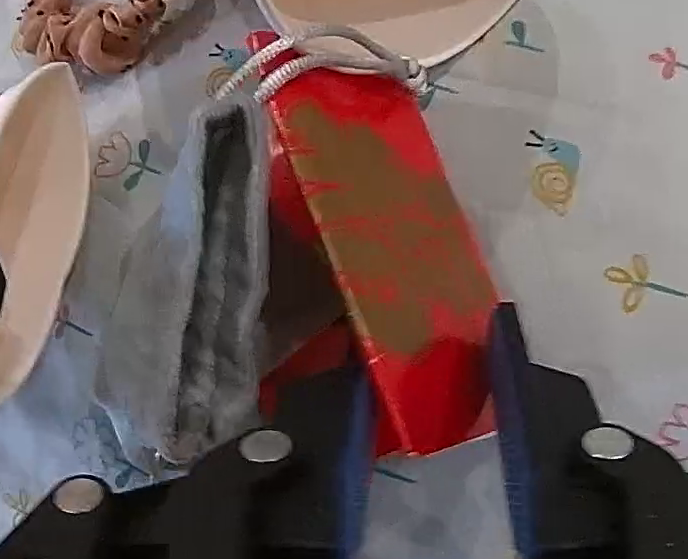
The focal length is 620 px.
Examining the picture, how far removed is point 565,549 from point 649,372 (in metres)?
0.083

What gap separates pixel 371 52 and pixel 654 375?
10.1 cm

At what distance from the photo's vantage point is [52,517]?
0.071 metres

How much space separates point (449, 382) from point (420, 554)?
5.7 cm

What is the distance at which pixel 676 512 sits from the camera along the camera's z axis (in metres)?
0.064

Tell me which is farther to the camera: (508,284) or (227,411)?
(508,284)

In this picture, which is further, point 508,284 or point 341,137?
point 508,284

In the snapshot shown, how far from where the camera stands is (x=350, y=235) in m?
0.112

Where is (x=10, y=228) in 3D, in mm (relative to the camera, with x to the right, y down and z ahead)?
(-81, -9, 134)

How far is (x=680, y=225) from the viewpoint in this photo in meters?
0.138

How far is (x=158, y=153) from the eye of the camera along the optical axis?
175 mm

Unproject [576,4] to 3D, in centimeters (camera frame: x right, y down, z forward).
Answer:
(6.5, -7.7, 15.3)

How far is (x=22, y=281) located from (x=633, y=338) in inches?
5.76

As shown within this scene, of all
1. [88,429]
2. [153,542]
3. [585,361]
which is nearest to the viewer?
[153,542]

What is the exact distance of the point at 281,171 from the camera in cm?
11.3

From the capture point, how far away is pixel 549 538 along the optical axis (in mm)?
68

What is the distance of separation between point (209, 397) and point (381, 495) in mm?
55

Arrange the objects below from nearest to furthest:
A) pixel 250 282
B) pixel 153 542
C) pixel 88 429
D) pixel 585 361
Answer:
1. pixel 153 542
2. pixel 250 282
3. pixel 585 361
4. pixel 88 429

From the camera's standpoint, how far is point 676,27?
0.478 feet

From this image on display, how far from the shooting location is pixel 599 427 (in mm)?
83

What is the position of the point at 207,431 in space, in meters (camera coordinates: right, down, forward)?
(-0.026, 0.029, 0.115)

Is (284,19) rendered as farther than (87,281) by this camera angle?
No
